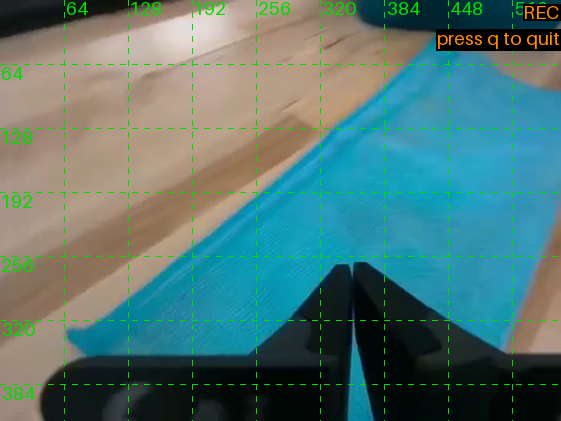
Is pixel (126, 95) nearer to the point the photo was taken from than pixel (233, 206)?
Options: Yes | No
No
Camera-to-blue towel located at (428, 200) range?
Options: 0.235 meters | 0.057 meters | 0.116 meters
0.235 meters
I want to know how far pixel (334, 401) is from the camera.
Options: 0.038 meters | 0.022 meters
0.038 meters
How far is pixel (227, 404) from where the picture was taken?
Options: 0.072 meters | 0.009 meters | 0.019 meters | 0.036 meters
0.036 meters
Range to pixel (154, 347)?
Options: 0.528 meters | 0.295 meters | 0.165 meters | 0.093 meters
0.165 meters
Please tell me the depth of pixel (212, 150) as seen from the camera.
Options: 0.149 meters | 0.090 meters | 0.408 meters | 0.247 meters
0.247 meters
